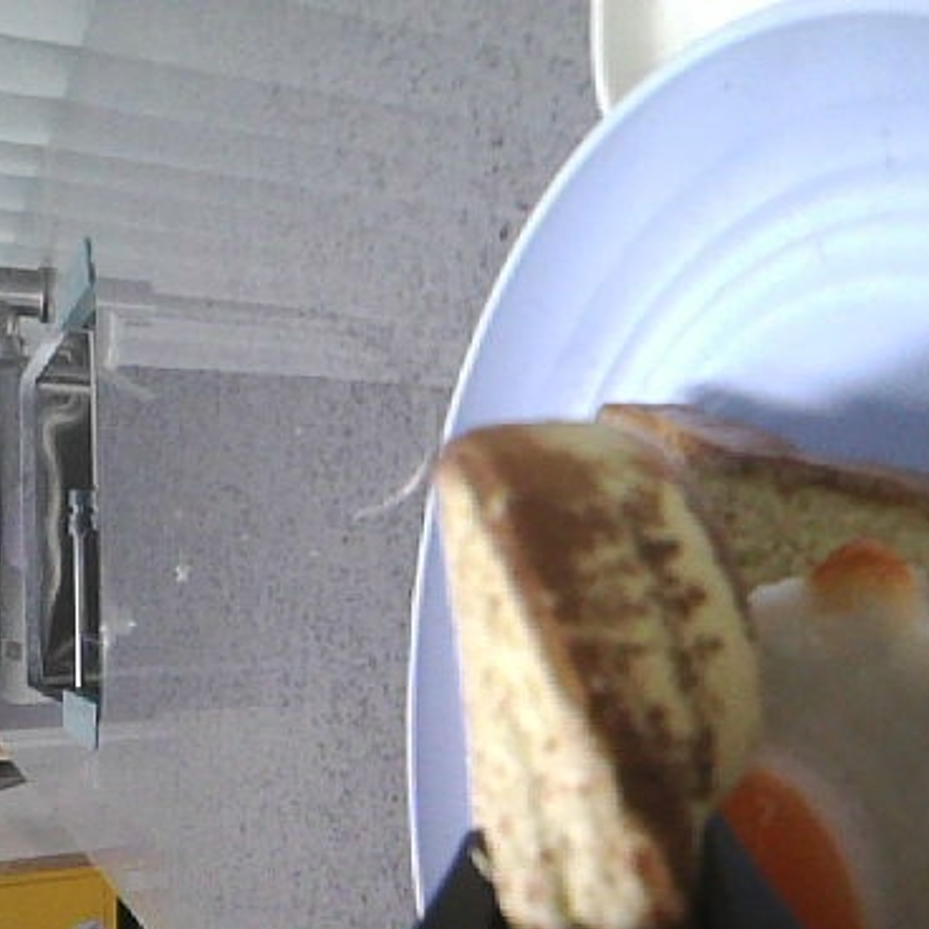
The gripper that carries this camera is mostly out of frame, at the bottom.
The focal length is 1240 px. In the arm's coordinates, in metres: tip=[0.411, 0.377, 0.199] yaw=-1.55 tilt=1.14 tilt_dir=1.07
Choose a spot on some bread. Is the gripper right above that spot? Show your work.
Bread: at (609, 662)
Going straight down, the gripper lands at: (904, 889)
Error right in the picture: about 0.023 m, after correcting for the viewing angle (in raw pixels, the point is left of the landing spot)
Error up in the picture: about 0.023 m
Picture right, in the arm's axes = (cos(yaw), sin(yaw)) = (cos(-1.55), sin(-1.55)) = (0.021, -1.000)
Picture up, in the arm's axes = (-sin(yaw), cos(yaw)) = (1.000, 0.021)
Move = error right * picture right + error up * picture up = 0.023 * (0.021, -1.000) + 0.023 * (1.000, 0.021) = (0.023, -0.023) m
Goal = tip + move = (0.411, 0.377) + (0.023, -0.023) = (0.434, 0.354) m
Distance to move = sqrt(0.023^2 + (-0.023)^2) = 0.033 m
Lined up (within 0.02 m)? 0.033 >= 0.02, so no
